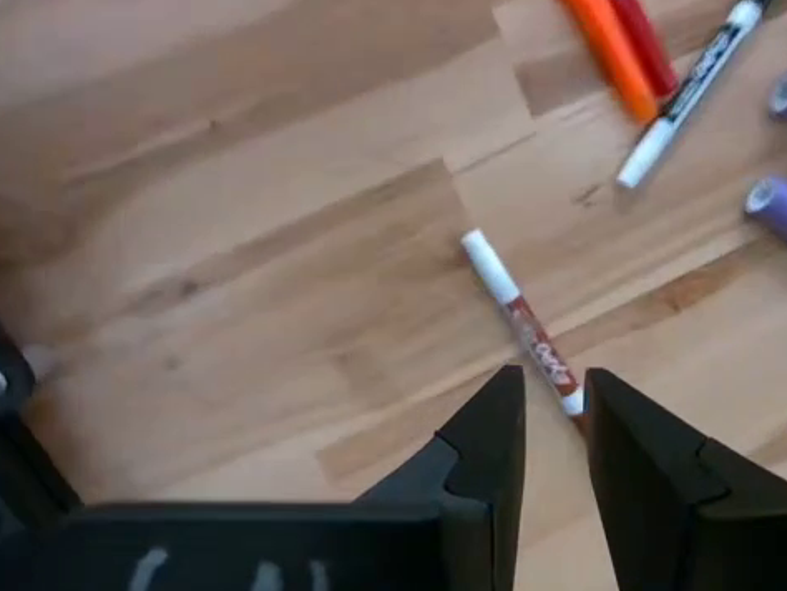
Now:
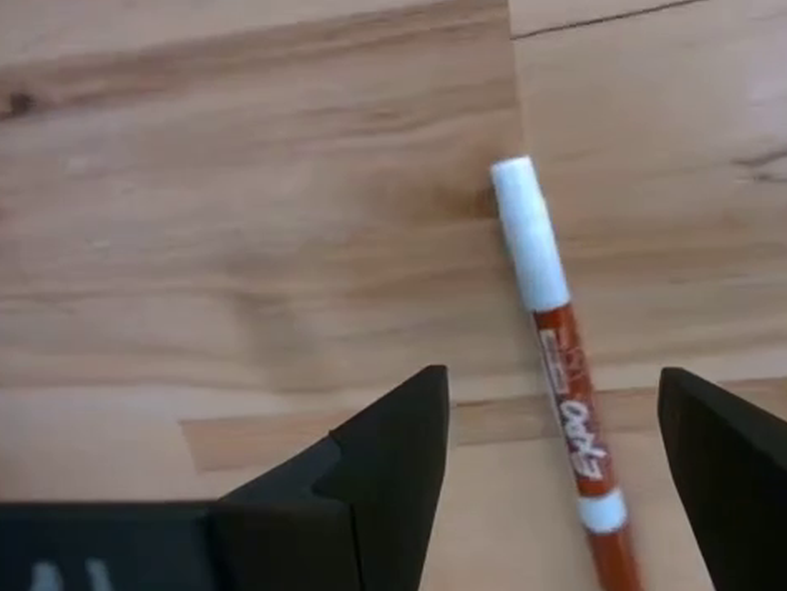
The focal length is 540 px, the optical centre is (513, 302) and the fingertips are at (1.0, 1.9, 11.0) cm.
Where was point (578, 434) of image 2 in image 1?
[549, 361]
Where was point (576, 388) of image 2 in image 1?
[540, 337]
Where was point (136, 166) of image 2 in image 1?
[262, 303]
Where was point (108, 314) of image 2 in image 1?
[257, 400]
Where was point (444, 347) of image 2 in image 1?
[463, 346]
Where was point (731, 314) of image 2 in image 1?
[600, 273]
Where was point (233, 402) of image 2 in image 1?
[345, 427]
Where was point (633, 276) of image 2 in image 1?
[546, 269]
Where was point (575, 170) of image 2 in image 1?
[501, 227]
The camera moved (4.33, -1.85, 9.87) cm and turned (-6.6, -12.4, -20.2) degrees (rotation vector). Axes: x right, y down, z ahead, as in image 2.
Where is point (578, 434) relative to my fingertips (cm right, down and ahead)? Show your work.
In image 1: (549, 361)
Lens distortion: small
Without the rotation = (549, 361) rotated by (6.6, 12.4, 20.2) degrees = (654, 330)
Parallax in y = 330 - 434 = -104 px
Pixels from centre = 330 - 302 = 28 px
Depth = (focal length × move down - pixels from centre × move ahead) / parallax = (540 × (-1.85) - 28 × 9.87) / (-104) = (-999 - 276.36) / (-104) = -1275.36 / (-104) = 12.3 cm
Right of the camera = (x - centre x) × depth / focal length = (578 - 513) × 12.3 / 540 = 1.5 cm
Down from the camera = (y - centre y) × depth / focal length = (434 - 302) × 12.3 / 540 = 3.0 cm
Offset = (right, down, depth) - fingertips = (1.5, 3.0, 12.3) - (1.0, 1.9, 11.0) = (0.5, 1.1, 1.3) cm
Between the fingers? maybe
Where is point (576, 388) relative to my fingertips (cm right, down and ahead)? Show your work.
In image 1: (540, 337)
Lens distortion: small
Without the rotation = (540, 337) rotated by (6.6, 12.4, 20.2) degrees = (654, 304)
Parallax in y = 304 - 388 = -84 px
Pixels from centre = 304 - 302 = 2 px
Depth = (focal length × move down - pixels from centre × move ahead) / parallax = (540 × (-1.85) - 2 × 9.87) / (-84) = (-999 - 19.74) / (-84) = -1018.74 / (-84) = 12.1 cm
Right of the camera = (x - centre x) × depth / focal length = (576 - 513) × 12.1 / 540 = 1.4 cm
Down from the camera = (y - centre y) × depth / focal length = (388 - 302) × 12.1 / 540 = 1.9 cm
Offset = (right, down, depth) - fingertips = (1.4, 1.9, 12.1) - (1.0, 1.9, 11.0) = (0.4, 0.0, 1.1) cm
Between the fingers? maybe
